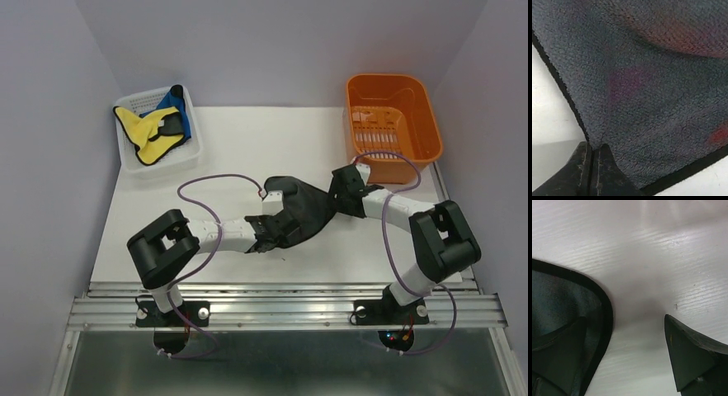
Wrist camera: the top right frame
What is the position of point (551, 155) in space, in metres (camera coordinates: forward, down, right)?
(0.142, 0.030, -0.041)

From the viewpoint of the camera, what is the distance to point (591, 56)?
13.5 cm

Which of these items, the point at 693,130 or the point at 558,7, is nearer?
the point at 558,7

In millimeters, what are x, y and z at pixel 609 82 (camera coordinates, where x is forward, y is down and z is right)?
(140, -8, -10)

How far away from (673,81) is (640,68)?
0.019m

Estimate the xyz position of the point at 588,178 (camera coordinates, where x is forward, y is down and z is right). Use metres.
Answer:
(0.094, 0.028, -0.014)

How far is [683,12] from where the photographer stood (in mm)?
136

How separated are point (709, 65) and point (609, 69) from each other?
0.172 ft

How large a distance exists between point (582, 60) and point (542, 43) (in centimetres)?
2.0

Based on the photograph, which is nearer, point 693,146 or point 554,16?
point 554,16

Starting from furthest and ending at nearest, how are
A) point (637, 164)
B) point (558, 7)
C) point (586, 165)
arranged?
point (637, 164), point (558, 7), point (586, 165)

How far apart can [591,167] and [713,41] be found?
8.4 cm

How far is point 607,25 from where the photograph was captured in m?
0.137

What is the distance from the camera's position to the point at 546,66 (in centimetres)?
13.4

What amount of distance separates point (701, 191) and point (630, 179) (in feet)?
0.162

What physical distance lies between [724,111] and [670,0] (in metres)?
0.064

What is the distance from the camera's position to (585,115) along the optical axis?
13.7 centimetres

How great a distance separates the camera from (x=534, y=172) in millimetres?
141

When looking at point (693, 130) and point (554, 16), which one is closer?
point (554, 16)

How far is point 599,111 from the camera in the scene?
0.139 meters

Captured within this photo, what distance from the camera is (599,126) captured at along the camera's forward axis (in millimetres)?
140

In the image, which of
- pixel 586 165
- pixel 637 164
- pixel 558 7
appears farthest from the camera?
pixel 637 164

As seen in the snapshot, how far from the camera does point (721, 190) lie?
0.176 metres
